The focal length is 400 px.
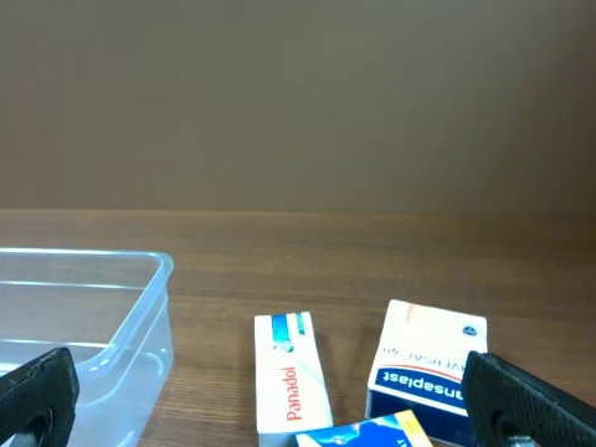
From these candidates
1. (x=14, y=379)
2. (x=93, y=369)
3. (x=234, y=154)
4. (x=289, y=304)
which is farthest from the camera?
(x=234, y=154)

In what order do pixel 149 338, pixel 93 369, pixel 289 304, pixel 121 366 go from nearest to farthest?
pixel 93 369
pixel 121 366
pixel 149 338
pixel 289 304

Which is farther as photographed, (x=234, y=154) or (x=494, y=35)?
(x=234, y=154)

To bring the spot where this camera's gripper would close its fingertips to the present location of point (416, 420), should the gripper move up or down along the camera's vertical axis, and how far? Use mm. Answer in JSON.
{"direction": "down", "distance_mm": 97}

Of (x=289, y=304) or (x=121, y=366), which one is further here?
(x=289, y=304)

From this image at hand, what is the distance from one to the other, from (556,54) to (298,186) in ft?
1.24

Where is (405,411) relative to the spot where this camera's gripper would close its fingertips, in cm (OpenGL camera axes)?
(7.7, -9.4, -18.2)

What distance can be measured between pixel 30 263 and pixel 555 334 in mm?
474

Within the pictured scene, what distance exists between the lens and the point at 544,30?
1.675ft

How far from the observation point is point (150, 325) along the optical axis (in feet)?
0.88

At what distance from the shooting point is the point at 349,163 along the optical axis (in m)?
0.60

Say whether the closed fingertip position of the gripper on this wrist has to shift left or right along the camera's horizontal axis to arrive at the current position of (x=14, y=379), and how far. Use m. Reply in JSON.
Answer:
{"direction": "left", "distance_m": 0.048}

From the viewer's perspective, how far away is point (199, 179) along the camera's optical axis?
2.051 feet

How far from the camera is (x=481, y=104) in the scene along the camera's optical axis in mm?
555

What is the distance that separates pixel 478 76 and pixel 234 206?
0.39 m

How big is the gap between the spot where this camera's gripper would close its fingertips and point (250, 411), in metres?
0.24

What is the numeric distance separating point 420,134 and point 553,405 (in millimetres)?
547

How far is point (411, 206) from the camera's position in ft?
2.06

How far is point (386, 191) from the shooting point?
61.9cm

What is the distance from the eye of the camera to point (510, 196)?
2.008ft

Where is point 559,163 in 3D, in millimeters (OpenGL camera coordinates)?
(371, 86, -585)

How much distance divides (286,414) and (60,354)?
8.83 inches

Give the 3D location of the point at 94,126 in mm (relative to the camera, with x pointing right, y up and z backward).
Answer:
(-308, 148, -595)

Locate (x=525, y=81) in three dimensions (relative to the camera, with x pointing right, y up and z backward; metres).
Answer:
(0.299, 0.187, -0.538)

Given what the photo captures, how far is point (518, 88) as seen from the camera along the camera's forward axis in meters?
0.54

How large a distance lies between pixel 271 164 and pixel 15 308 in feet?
1.23

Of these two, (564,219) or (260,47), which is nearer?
(260,47)
